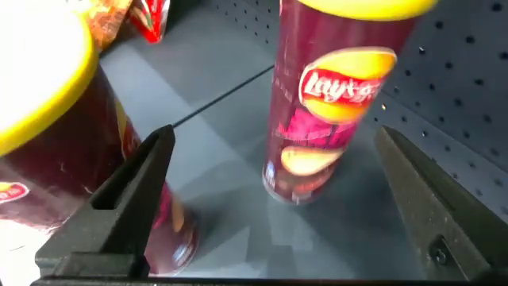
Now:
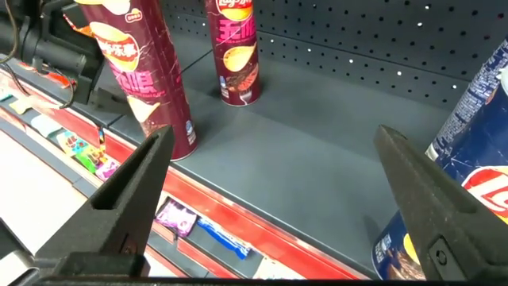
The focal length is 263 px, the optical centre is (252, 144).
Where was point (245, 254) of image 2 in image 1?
out of view
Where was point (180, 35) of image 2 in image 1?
[234, 29]
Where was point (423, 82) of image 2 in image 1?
out of view
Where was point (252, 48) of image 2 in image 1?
[338, 154]
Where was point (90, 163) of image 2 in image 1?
hidden
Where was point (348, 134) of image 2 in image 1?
out of view
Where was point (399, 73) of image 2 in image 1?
out of view
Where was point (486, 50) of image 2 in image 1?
out of view
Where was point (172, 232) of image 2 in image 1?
hidden
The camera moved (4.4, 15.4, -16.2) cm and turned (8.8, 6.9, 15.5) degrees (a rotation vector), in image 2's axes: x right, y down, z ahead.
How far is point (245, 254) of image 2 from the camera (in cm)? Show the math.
Match in image 1: out of view, so can't triangulate
Depth by eye ≈ 65.1 cm
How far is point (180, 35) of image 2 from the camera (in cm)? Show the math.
Match in image 1: (234, 29)
Lens distortion: small
With the camera's turn undone = (234, 29) rotated by (-8.8, -6.9, -15.5) degrees = (180, 85)
Parallax in y = 85 - 35 = 50 px
Pixels from centre = 85 - 144 = -59 px
Depth = (focal length × move down - pixels from centre × move ahead) / parallax = (263 × 15.4 - (-59) × (-16.2)) / 50 = (4050.2 - 955.8) / 50 = 3094.4 / 50 = 61.9 cm
